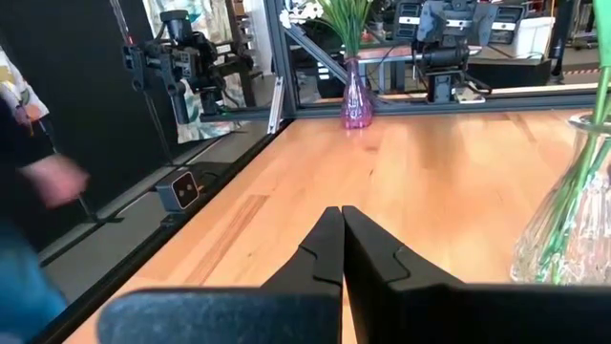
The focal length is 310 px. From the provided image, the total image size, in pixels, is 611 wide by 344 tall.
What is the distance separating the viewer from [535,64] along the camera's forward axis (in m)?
2.155

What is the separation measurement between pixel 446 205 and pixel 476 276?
4.51 inches

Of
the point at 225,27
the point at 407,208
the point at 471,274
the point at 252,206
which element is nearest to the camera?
the point at 471,274

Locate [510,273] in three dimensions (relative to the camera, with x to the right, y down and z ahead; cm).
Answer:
(18.6, 9.4, 27.7)

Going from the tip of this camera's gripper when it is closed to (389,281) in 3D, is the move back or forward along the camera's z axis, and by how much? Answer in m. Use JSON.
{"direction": "back", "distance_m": 0.050}

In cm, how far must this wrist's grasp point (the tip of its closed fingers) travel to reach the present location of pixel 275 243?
26.4

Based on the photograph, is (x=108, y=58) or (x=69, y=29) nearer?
(x=69, y=29)

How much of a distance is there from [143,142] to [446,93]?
2582 mm

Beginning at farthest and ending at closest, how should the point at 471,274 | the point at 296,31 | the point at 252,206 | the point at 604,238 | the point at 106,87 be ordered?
the point at 106,87, the point at 296,31, the point at 252,206, the point at 471,274, the point at 604,238

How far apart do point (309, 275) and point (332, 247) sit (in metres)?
0.014

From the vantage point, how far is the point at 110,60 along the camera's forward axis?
7.564ft

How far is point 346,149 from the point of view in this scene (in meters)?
0.576

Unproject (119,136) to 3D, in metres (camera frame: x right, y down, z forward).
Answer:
(-1.450, -0.260, 2.415)

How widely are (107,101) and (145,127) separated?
1.281 feet

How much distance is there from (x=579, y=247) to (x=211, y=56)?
2.738ft

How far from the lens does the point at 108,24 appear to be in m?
2.275

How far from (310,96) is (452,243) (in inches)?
24.10

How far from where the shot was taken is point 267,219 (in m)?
0.407

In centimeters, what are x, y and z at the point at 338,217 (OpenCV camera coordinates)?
(1.0, 1.4, 9.3)

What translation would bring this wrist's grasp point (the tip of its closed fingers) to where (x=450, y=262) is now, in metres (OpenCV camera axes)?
(0.131, 0.072, 0.189)

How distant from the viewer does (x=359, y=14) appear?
578mm

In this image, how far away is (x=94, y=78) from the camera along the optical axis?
7.208 feet

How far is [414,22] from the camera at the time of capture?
52.5cm

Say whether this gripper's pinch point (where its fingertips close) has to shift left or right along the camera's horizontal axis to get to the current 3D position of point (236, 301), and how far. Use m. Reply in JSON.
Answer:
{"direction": "left", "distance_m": 0.018}

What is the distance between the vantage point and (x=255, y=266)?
33.1 centimetres

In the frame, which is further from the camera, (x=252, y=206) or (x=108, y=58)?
(x=108, y=58)

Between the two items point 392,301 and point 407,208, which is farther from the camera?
point 407,208
